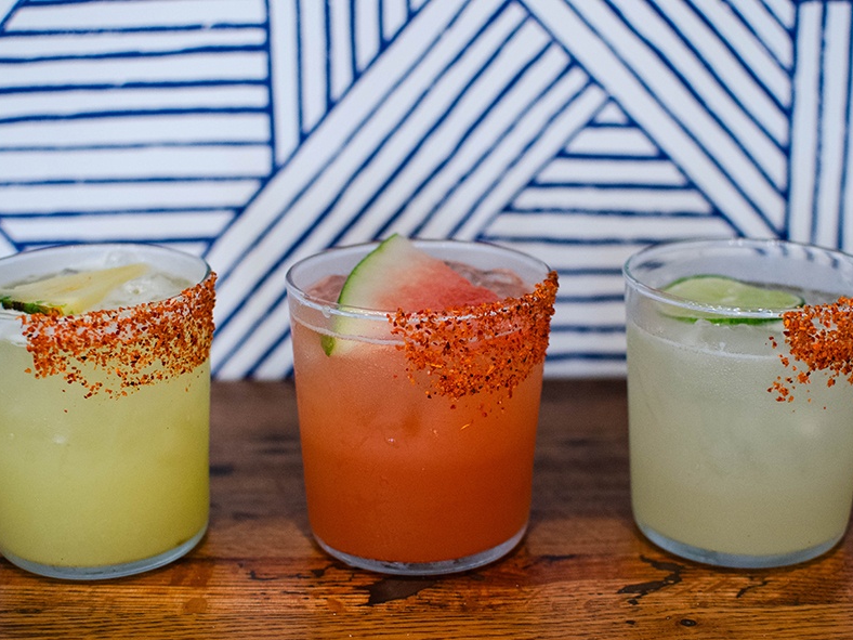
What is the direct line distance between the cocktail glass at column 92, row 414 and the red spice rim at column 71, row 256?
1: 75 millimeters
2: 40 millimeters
1
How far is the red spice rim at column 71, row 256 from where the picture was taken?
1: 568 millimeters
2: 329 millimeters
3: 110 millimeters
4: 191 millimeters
1
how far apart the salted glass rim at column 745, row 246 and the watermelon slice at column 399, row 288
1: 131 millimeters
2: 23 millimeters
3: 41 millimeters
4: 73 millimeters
1
